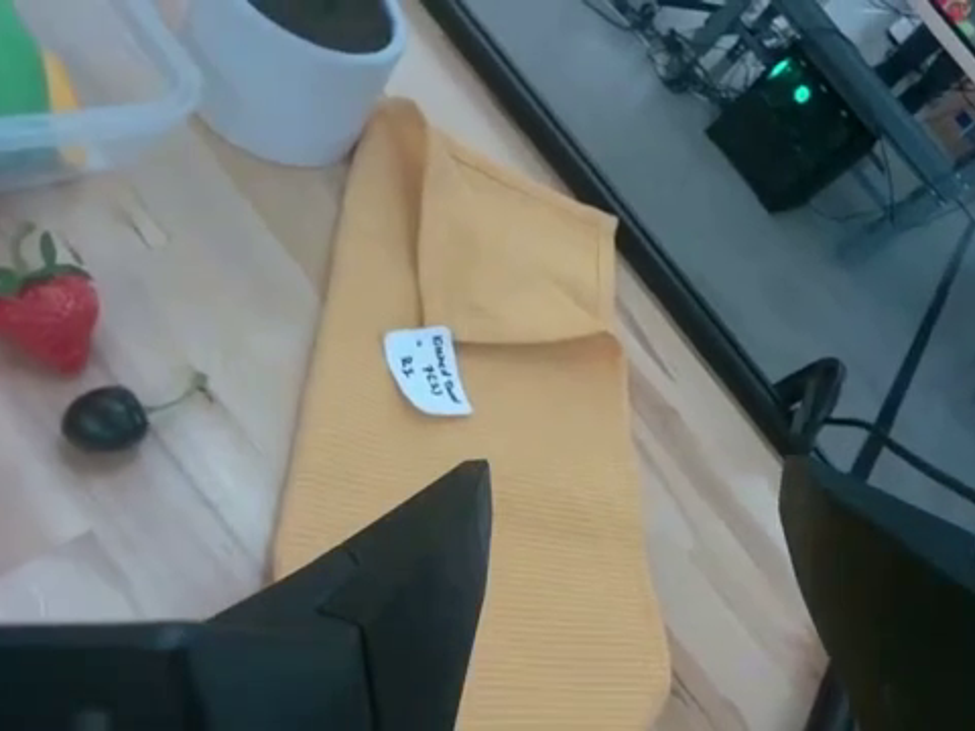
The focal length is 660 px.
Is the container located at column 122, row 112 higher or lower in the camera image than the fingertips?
In the camera image, the container located at column 122, row 112 appears higher than the fingertips.
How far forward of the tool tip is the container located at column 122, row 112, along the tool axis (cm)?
The container located at column 122, row 112 is 17.6 centimeters ahead.
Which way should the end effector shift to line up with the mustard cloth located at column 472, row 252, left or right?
left
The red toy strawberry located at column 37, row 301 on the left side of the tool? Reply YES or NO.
YES
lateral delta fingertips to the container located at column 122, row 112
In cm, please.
Looks like 18.6 centimeters left.
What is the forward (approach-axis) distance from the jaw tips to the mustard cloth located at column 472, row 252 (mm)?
Something like 275 millimeters.
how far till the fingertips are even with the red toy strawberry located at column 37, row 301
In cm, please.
That'd be 12.4 centimeters.
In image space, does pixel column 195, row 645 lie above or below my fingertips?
Pixel column 195, row 645 appears below the fingertips in the picture.
